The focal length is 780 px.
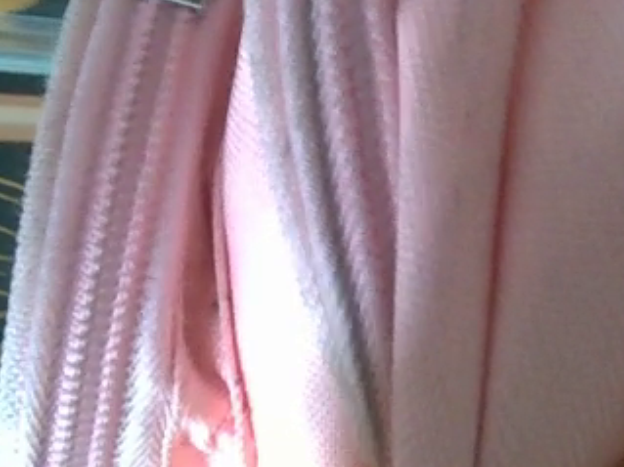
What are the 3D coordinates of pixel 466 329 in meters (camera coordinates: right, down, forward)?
(0.020, 0.012, 0.098)

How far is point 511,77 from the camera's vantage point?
9.9 centimetres

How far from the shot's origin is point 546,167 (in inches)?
3.76

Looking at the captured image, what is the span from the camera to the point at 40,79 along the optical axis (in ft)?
2.56

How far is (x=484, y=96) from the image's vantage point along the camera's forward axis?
0.10m

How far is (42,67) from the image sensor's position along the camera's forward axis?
770mm

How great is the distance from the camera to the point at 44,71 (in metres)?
0.78

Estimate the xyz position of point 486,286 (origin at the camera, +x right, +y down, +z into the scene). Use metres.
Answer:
(0.022, 0.007, 0.098)

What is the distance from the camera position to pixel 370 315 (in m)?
0.11

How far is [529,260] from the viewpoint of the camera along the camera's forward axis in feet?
0.31

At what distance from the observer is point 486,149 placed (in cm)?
9.8
